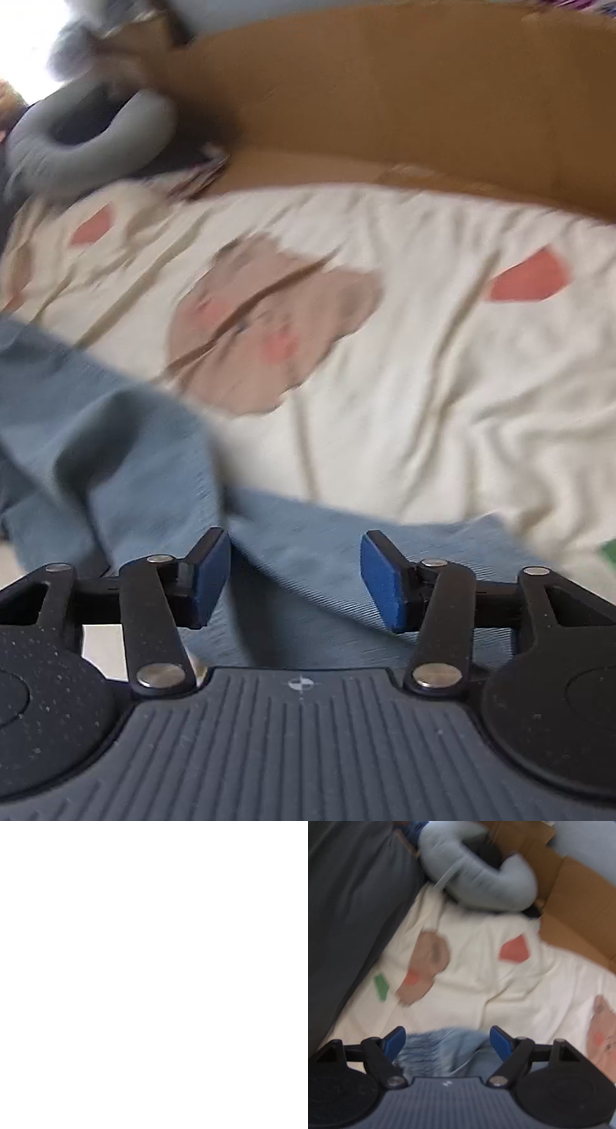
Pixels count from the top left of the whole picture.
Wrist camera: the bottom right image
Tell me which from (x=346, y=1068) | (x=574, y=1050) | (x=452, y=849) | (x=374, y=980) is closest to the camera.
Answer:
(x=346, y=1068)

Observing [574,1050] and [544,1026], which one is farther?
[544,1026]

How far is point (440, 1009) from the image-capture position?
28.8 cm

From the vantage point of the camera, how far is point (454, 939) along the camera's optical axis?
0.318 m

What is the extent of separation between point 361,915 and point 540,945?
14.89 inches

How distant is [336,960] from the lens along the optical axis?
0.247 m

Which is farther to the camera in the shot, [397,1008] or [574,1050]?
[397,1008]

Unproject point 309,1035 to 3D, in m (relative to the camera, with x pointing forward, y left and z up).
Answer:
(0.233, 0.302, -0.114)

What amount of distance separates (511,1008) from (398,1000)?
0.202 metres

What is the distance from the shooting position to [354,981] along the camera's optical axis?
1.001 feet

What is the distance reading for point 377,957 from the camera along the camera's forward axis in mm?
314

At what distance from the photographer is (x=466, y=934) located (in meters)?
0.325

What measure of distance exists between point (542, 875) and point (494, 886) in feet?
0.878

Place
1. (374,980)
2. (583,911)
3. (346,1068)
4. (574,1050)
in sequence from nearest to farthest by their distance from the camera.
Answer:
(346,1068), (574,1050), (374,980), (583,911)

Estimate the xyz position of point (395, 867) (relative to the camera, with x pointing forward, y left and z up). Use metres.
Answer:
(0.259, 0.116, 0.200)

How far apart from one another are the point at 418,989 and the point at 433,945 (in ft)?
0.271

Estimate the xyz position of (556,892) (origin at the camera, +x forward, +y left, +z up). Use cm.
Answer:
(44.3, -29.5, 26.0)

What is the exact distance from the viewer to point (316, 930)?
198 mm

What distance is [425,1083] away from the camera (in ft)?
0.187

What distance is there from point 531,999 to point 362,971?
336 mm

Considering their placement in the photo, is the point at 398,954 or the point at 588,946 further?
the point at 588,946

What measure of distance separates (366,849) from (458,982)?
292 millimetres

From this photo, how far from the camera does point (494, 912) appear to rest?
346mm
